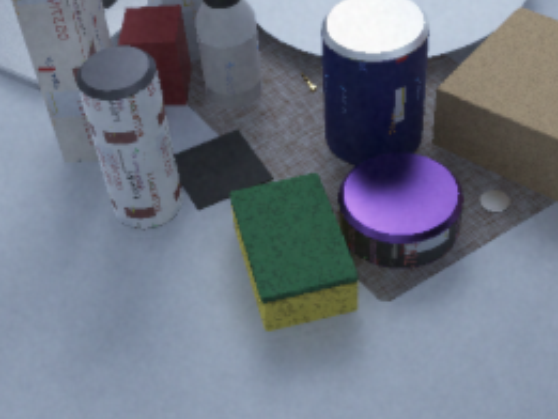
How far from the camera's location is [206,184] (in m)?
0.728

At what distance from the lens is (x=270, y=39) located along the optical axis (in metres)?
0.846

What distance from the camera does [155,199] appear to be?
0.681 meters

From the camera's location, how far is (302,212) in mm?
654

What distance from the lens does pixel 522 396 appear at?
59.3 cm

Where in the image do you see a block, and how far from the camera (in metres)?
(163, 43), 0.749 metres

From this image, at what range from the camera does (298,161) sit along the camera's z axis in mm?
742

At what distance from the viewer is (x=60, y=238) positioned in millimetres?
705

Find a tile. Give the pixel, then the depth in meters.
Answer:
(219,169), 0.738 meters

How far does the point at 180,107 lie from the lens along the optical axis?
794 millimetres
